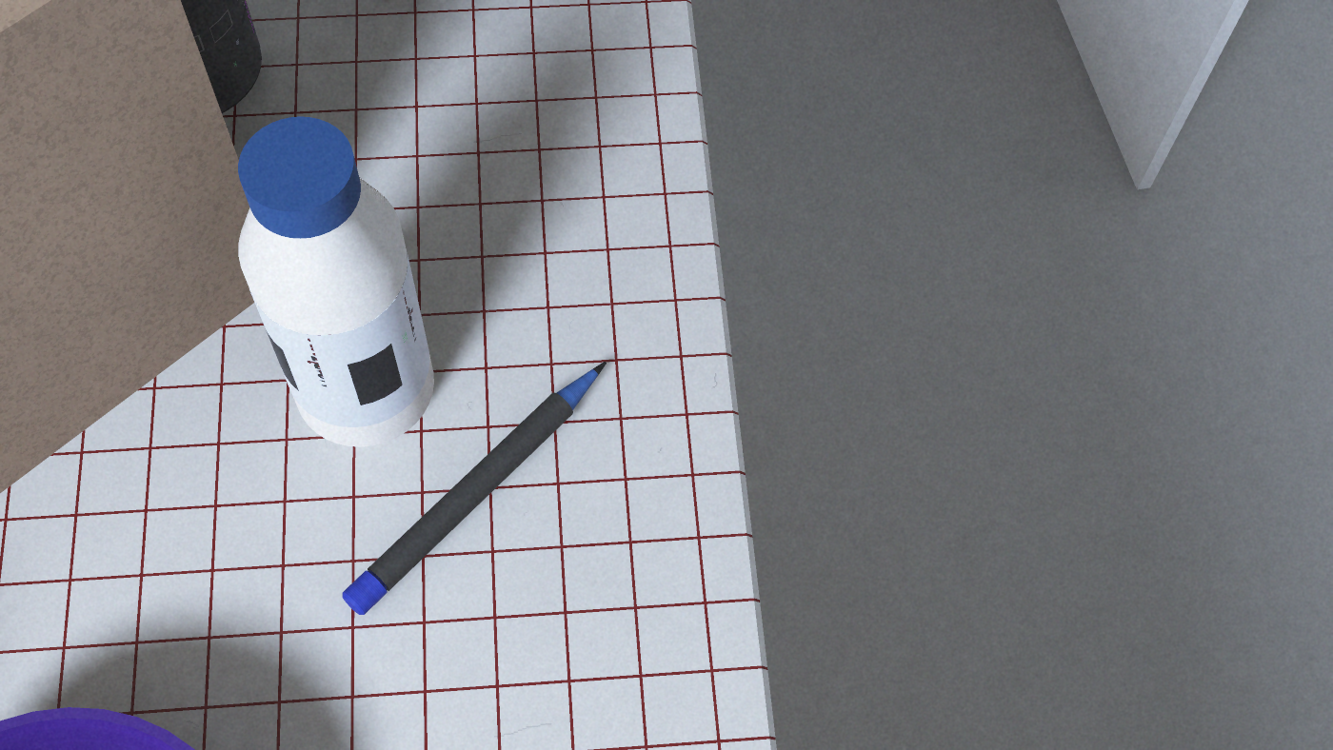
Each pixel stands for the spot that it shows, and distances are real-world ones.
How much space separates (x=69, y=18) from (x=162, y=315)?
13.4 cm

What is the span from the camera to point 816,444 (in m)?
1.446

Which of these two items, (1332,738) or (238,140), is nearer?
(238,140)

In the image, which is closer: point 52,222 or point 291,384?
point 52,222

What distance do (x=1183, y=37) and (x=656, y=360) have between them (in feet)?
3.420

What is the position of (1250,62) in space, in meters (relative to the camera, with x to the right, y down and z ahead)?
(0.603, -0.323, 1.659)

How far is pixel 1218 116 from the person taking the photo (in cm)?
162.6

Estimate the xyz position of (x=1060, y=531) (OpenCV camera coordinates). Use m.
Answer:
(0.346, 0.138, 1.414)

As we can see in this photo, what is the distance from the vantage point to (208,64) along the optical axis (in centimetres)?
55.3

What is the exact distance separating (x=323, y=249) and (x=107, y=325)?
0.103 m

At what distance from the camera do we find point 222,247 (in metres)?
0.511

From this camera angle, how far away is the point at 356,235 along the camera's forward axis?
43.5 centimetres

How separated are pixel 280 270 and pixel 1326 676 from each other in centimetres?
117.3

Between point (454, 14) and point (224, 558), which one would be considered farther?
point (454, 14)

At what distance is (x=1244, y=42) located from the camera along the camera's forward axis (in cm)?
167.0

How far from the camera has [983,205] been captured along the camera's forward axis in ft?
5.148

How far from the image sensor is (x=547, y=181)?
572 mm
